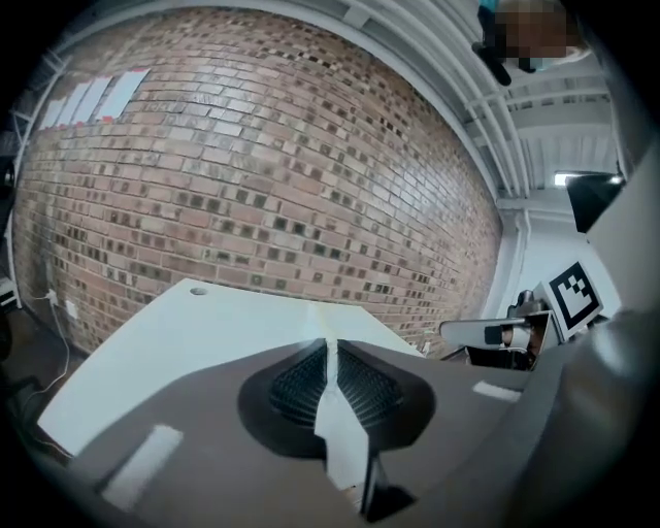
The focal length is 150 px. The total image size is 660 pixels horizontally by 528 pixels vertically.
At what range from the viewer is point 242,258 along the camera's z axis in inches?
21.81

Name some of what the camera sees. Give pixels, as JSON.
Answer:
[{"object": "thin white tissue", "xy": [331, 370]}]

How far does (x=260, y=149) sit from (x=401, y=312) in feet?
3.911

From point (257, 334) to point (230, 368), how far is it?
0.342 metres

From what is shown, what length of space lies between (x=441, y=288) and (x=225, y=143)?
5.468ft

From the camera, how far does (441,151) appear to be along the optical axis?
87.9 cm

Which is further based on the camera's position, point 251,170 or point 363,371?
point 251,170

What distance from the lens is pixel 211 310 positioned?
36.0 cm

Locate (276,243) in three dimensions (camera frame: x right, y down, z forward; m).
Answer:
(-0.204, -0.078, 0.595)

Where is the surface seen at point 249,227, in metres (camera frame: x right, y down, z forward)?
(-0.300, -0.137, 0.542)

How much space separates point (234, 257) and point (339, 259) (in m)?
0.446

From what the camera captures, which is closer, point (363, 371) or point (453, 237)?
point (363, 371)

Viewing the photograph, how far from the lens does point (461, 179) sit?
3.414 feet

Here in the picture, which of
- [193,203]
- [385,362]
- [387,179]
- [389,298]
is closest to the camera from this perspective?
[385,362]

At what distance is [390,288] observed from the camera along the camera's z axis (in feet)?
2.886

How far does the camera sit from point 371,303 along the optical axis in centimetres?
84.5

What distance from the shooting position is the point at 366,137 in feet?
2.107

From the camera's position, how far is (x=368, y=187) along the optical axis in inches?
27.51
